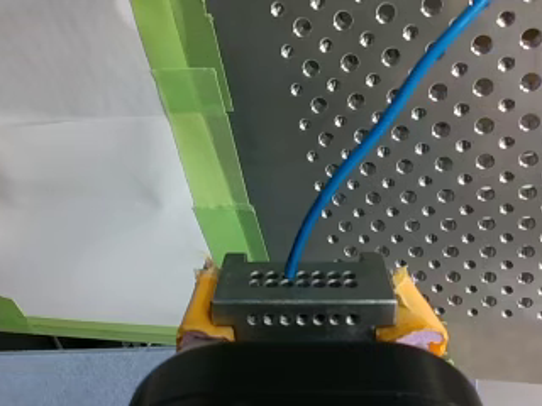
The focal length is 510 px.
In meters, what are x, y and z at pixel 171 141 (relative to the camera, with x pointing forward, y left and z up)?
(0.320, 0.061, 0.038)

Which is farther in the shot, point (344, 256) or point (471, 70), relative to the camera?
point (344, 256)

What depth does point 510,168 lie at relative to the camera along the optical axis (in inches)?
10.21

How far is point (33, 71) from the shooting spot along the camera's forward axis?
0.333 m

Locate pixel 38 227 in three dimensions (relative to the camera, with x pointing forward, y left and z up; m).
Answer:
(0.431, 0.192, -0.020)

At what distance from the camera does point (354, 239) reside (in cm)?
32.0

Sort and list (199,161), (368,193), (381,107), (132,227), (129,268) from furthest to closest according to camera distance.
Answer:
(129,268), (132,227), (199,161), (368,193), (381,107)

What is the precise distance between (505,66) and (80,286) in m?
0.380

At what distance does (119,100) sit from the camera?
0.317 m

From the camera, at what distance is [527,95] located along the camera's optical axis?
236 millimetres

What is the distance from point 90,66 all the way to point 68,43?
0.056 ft

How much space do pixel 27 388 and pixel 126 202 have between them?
26.8cm

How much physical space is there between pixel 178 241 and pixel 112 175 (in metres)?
0.065

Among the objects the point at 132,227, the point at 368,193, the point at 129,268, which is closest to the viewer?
the point at 368,193

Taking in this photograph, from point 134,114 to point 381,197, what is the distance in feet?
0.518

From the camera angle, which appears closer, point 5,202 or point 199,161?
point 199,161

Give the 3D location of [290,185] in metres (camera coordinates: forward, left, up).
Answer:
(0.310, -0.012, 0.011)

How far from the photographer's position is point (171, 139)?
319 millimetres

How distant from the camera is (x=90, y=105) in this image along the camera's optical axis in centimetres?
32.8

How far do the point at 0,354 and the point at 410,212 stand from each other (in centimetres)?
42.9

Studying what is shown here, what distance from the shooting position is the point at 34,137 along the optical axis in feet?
1.215

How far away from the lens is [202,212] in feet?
1.140

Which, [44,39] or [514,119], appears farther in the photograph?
[44,39]
